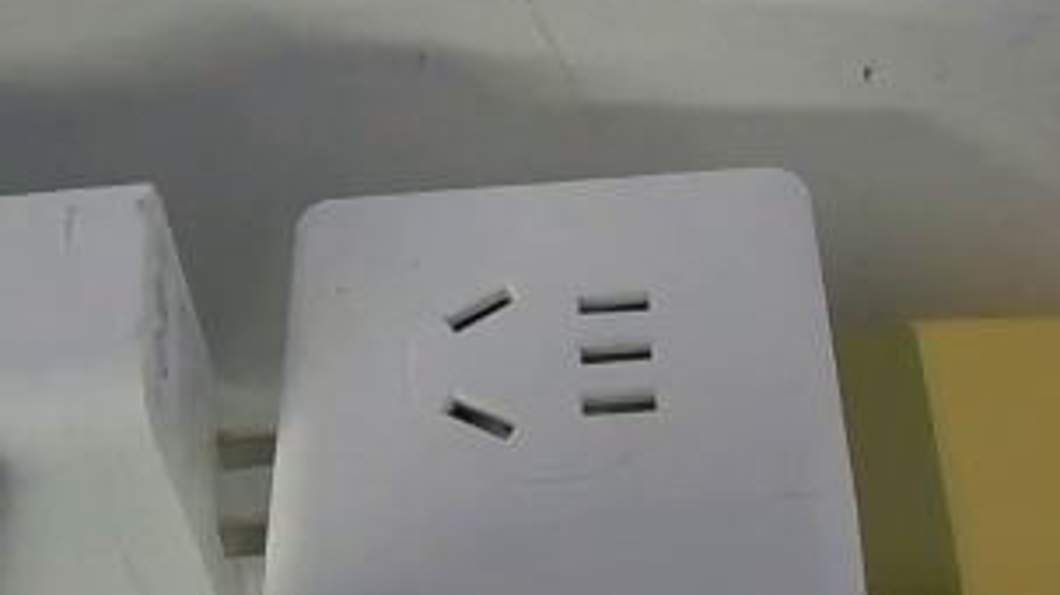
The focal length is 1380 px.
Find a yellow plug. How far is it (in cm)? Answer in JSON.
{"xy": [1044, 526], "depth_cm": 15.7}
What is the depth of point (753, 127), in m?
0.178
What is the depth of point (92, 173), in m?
0.203
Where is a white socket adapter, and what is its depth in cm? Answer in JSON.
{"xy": [568, 474], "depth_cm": 13.7}
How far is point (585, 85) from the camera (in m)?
0.178
